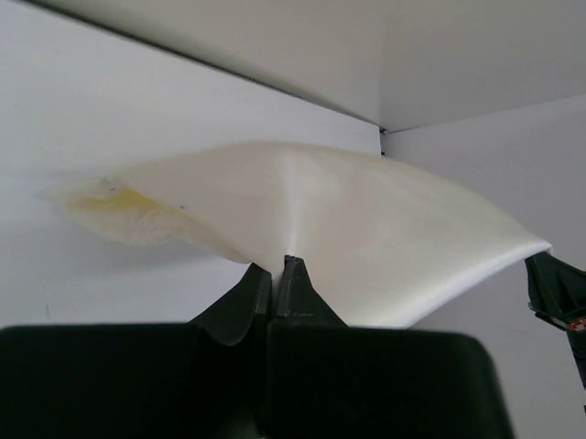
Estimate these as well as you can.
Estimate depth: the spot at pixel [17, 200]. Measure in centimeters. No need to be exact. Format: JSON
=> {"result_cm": 35}
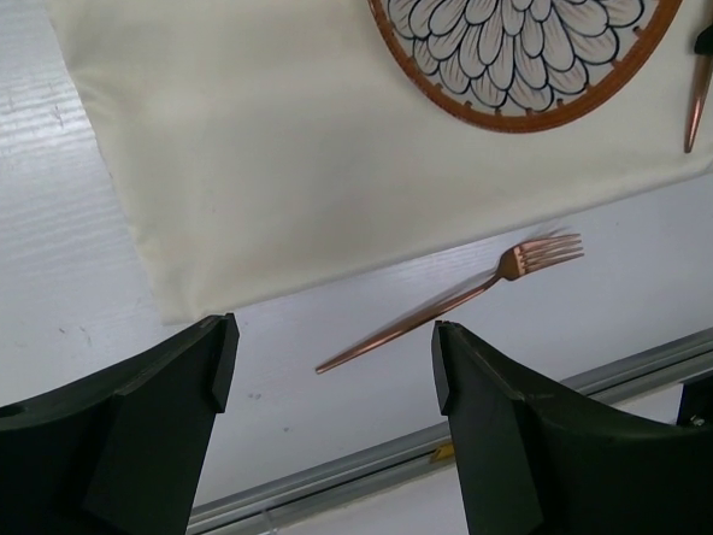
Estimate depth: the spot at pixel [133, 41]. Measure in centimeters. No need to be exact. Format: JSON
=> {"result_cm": 24}
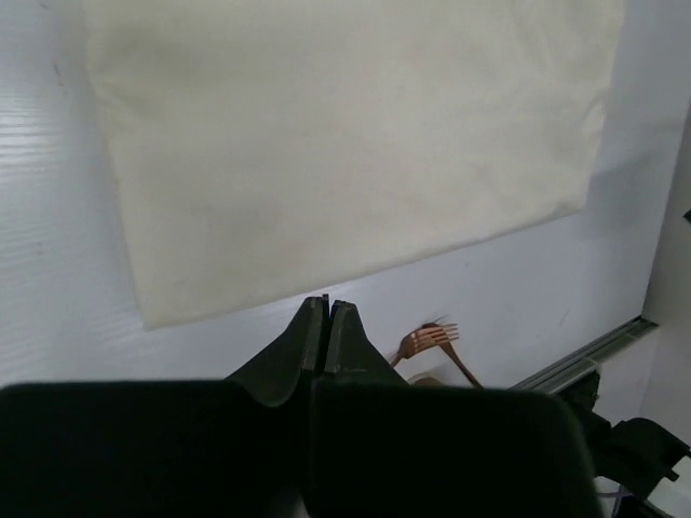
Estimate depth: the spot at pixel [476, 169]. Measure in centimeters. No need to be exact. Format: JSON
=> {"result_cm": 39}
